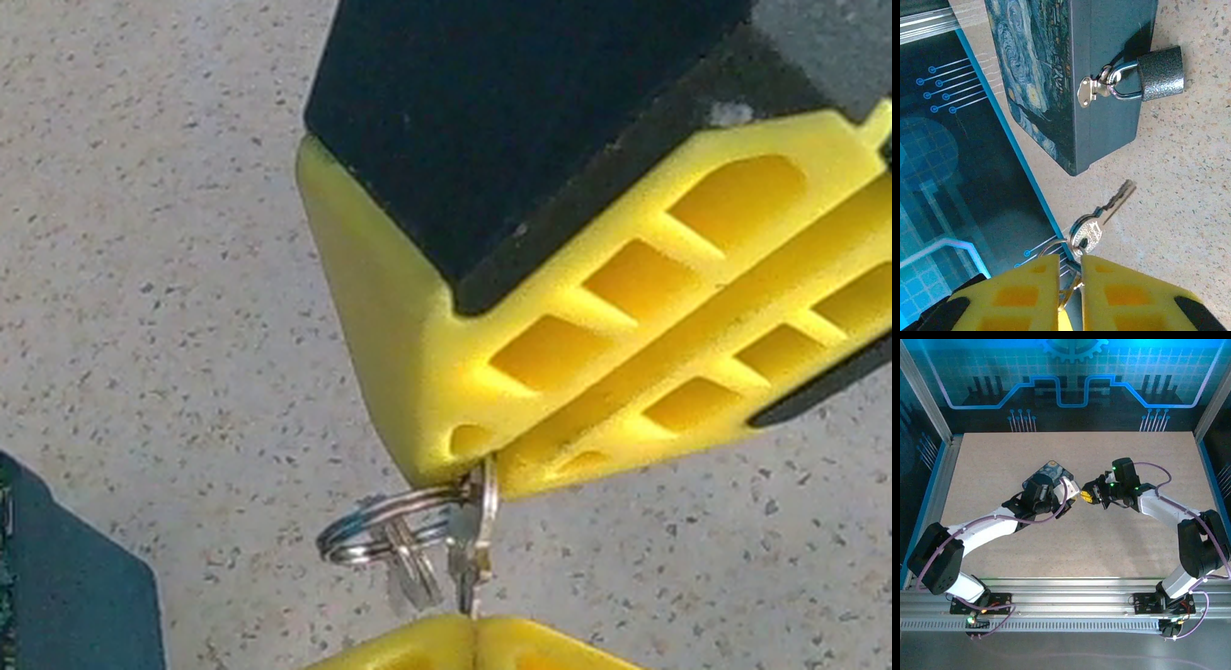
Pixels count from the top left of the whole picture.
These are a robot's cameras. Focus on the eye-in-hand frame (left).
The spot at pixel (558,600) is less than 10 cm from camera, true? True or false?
False
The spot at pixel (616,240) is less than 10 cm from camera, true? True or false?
True
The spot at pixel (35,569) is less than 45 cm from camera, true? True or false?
True
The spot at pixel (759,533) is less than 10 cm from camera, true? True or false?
False
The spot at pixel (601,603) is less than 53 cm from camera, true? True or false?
True
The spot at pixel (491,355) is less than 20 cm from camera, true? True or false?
True
